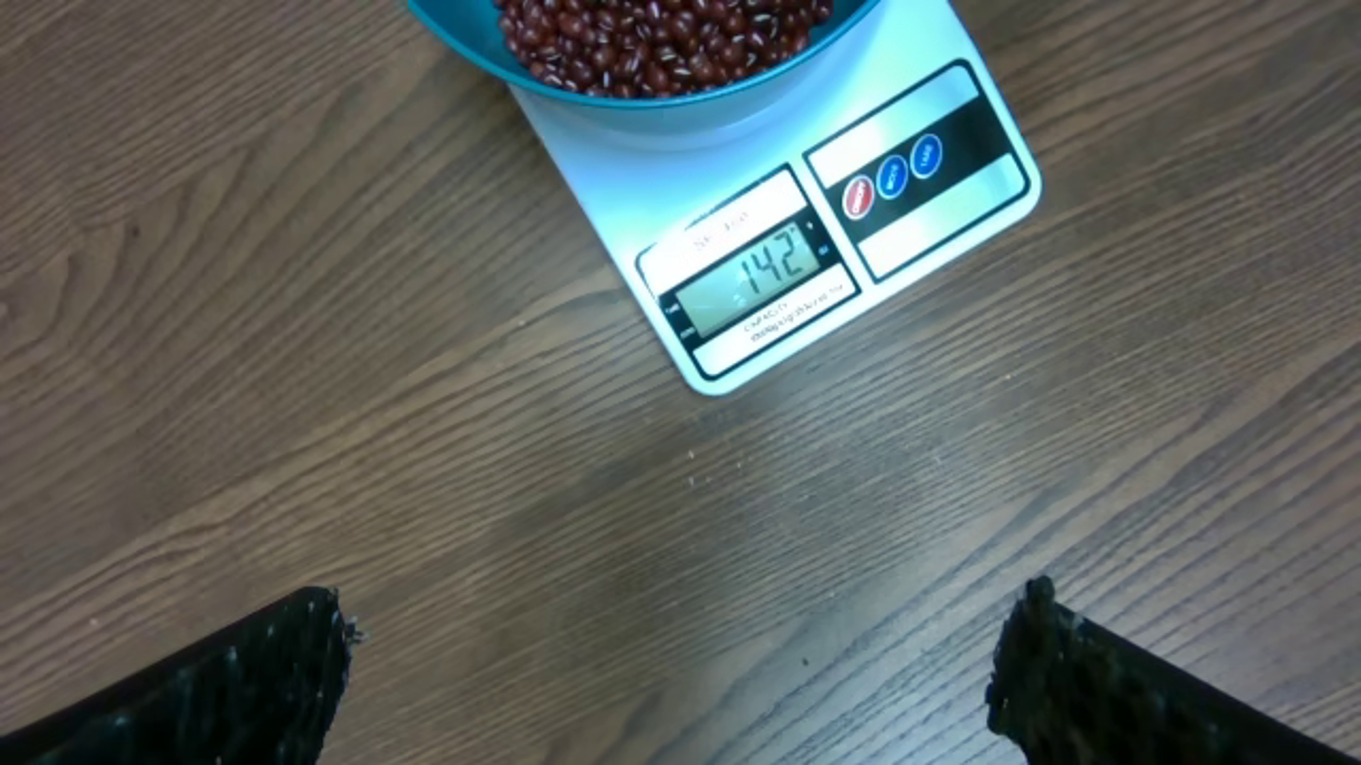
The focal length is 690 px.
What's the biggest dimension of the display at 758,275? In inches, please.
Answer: 2.1 inches
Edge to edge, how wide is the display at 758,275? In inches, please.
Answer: 0.8 inches
